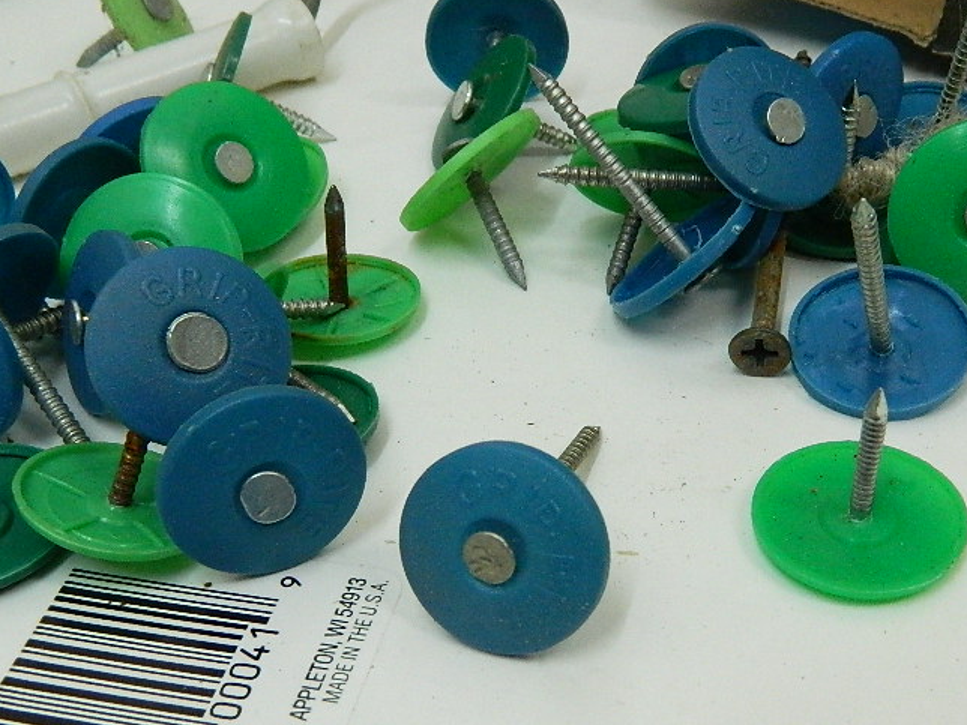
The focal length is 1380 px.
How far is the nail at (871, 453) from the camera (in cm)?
16.0
